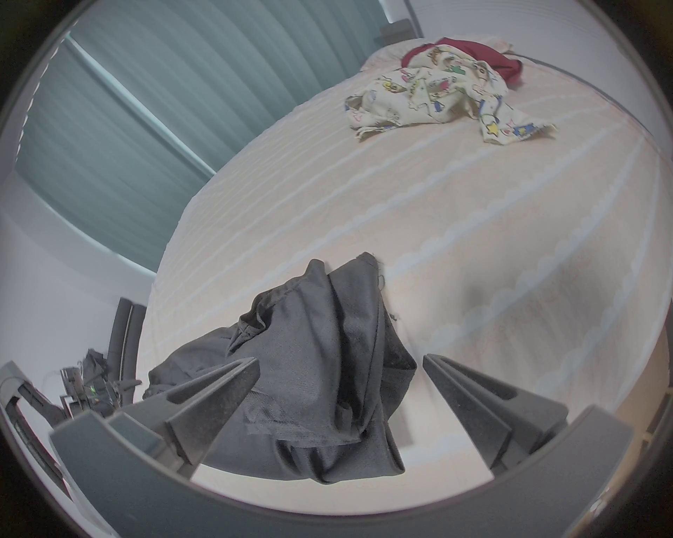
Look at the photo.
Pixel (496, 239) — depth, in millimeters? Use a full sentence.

As far as I can tell, pixel (496, 239) is 133 mm from the camera.

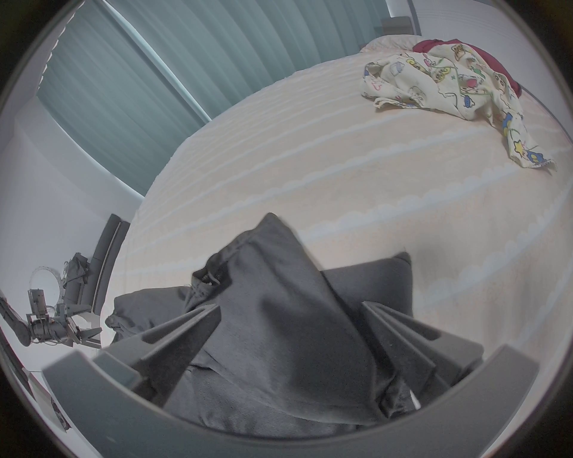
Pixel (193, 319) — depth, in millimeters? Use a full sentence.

As far as I can tell, pixel (193, 319) is 66 mm from the camera.

